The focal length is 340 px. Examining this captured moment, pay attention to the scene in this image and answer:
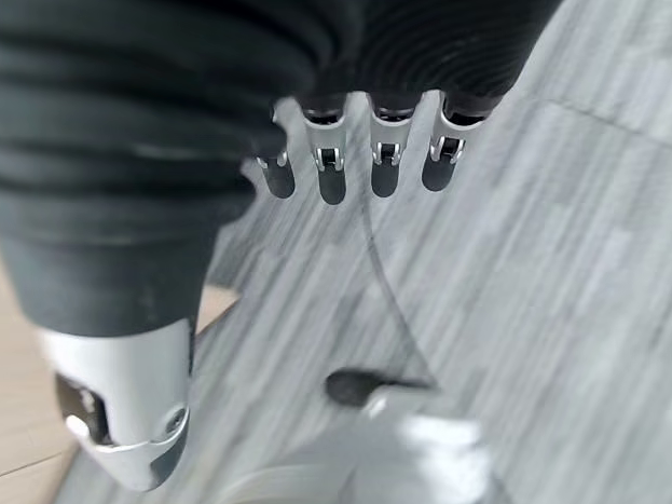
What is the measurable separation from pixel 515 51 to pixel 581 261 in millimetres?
624

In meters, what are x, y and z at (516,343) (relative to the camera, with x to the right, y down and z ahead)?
(0.295, 0.152, 0.571)

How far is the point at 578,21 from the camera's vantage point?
0.648m

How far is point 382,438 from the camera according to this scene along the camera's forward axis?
8.63 inches

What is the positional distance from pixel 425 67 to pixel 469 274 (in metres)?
0.571

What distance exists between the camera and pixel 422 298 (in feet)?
1.987

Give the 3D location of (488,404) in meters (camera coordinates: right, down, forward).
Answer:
(0.248, 0.249, 0.560)

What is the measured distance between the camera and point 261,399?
0.611m

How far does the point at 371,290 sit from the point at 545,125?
415 mm

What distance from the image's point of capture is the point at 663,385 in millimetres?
530

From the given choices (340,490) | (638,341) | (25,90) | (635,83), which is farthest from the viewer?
(635,83)

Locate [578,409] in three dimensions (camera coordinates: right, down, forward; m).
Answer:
(0.379, 0.247, 0.541)

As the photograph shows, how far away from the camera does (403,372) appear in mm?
587

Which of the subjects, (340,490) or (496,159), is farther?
(496,159)

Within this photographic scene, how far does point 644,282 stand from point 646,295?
0.067 feet

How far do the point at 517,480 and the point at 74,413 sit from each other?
0.667m

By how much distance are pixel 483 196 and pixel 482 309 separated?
19.6 cm

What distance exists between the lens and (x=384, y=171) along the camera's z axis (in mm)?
173

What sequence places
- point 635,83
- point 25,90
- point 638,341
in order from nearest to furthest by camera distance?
point 25,90
point 638,341
point 635,83

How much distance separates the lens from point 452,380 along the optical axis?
57.4 centimetres

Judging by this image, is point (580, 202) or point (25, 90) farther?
point (580, 202)

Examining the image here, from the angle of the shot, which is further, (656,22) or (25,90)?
(656,22)

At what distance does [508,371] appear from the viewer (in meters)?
0.565
